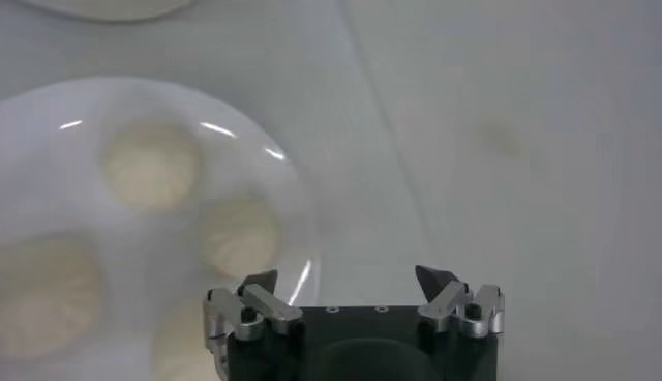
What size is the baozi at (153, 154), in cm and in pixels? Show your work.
Actual span ≈ 8.2 cm
Edges: (142, 208), (160, 123)
Apparent span = √((160 − 142)² + (208 − 123)²) = 87 px
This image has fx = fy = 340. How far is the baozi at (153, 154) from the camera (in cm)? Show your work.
Distance from the camera = focal length × actual span ÷ apparent span = 340 × 8.2 ÷ 87 = 32.0 cm
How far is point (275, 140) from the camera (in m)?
0.399
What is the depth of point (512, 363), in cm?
43.0
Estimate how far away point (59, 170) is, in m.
0.274
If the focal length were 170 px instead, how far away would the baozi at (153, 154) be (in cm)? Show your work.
Distance from the camera = focal length × actual span ÷ apparent span = 170 × 8.2 ÷ 87 = 16.0 cm
